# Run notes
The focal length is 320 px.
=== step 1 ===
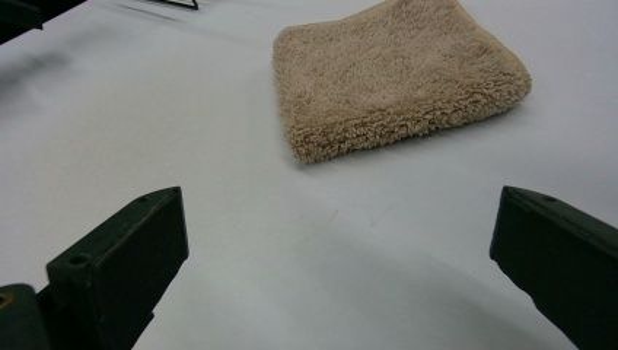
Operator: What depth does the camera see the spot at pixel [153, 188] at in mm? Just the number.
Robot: 196
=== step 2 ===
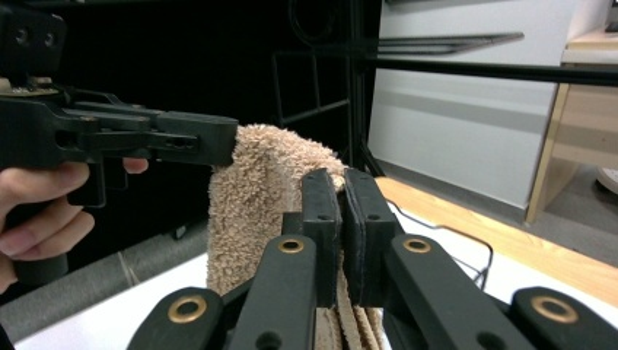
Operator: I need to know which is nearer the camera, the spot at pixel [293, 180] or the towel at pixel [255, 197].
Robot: spot at pixel [293, 180]
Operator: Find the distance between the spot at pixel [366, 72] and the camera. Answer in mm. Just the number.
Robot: 1399
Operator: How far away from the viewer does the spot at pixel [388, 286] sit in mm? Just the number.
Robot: 75
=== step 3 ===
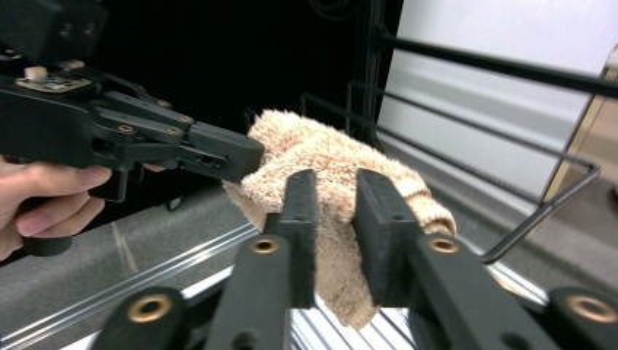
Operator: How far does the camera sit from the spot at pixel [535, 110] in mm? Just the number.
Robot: 1141
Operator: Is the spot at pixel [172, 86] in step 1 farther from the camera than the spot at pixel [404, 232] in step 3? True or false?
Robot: True.
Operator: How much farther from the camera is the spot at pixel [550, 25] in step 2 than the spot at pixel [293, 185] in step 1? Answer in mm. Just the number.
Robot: 892
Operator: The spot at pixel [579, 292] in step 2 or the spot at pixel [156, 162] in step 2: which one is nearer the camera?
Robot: spot at pixel [579, 292] in step 2
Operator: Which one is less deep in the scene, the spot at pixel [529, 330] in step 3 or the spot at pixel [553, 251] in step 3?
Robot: spot at pixel [529, 330] in step 3
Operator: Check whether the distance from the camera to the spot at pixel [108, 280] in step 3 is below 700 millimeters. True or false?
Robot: False.
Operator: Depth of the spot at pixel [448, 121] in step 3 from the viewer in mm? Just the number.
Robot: 1453
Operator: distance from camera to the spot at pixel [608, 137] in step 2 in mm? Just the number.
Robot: 1083
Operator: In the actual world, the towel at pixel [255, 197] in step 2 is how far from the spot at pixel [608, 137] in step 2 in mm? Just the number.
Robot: 1406
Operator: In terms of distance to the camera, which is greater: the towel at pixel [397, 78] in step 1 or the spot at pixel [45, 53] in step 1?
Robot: spot at pixel [45, 53] in step 1
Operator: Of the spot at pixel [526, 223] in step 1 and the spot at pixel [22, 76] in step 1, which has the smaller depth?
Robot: spot at pixel [526, 223] in step 1
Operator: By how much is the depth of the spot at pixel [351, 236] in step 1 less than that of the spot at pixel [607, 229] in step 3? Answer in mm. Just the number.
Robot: 1164
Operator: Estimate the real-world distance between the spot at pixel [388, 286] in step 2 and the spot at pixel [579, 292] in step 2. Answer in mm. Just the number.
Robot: 395
